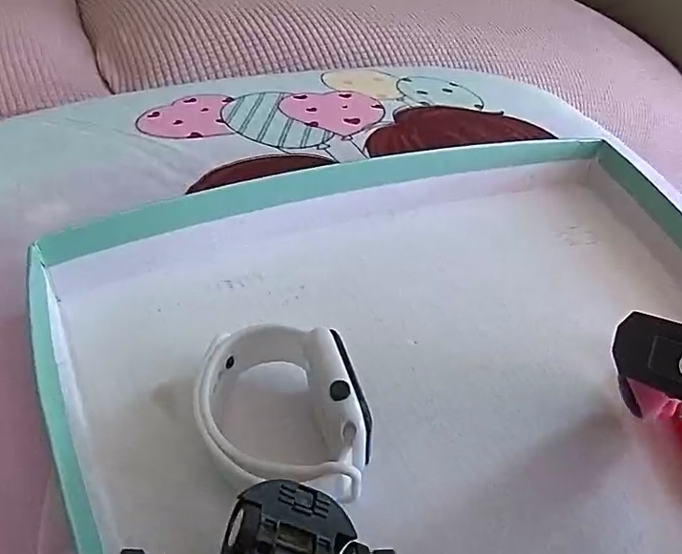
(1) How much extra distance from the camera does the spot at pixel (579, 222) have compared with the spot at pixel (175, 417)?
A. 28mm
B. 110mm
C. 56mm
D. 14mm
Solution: B. 110mm
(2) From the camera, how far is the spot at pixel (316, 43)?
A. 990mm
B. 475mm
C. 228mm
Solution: B. 475mm
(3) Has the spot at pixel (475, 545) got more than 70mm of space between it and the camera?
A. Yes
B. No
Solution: A. Yes
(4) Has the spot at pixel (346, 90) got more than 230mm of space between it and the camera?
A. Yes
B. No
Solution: A. Yes
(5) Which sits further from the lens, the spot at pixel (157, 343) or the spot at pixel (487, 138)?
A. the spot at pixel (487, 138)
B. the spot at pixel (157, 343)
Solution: A. the spot at pixel (487, 138)
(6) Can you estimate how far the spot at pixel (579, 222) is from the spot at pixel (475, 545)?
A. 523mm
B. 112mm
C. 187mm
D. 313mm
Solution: C. 187mm
